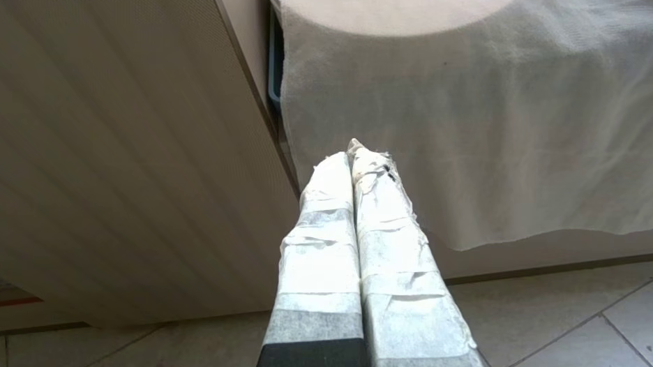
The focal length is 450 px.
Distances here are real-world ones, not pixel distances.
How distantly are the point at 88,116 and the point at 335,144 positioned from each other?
201 millimetres

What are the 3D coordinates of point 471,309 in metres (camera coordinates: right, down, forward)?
(0.219, 0.192, 0.677)

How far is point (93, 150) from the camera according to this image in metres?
0.363

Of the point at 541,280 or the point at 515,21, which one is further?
the point at 541,280

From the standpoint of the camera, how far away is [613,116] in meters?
0.386

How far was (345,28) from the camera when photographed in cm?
34.4

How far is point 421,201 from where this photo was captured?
1.515ft

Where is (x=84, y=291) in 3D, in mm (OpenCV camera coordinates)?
(-335, 150, 601)

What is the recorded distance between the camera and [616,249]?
62.7 cm

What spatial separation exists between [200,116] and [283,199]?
5.28 inches

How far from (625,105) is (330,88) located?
0.250m

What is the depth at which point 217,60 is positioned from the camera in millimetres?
297

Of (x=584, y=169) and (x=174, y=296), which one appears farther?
(x=174, y=296)

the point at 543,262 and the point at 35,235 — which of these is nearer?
the point at 35,235

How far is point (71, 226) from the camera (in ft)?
1.511

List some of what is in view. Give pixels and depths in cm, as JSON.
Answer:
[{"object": "white cloth", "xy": [529, 110], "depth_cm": 37.5}]

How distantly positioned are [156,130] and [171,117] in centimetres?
2.1

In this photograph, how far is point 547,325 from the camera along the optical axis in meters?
0.645
